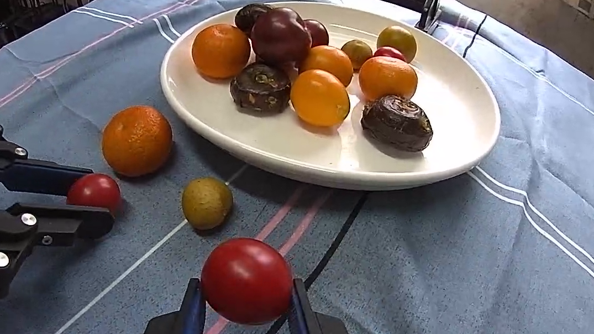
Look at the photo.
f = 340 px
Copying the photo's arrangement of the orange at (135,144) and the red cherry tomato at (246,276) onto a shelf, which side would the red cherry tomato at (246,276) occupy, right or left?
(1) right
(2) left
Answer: 1
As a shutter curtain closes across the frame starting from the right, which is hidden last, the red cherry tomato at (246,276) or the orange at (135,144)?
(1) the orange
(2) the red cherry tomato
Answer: 1
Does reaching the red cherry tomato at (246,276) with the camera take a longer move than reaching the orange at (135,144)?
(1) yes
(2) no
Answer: 2
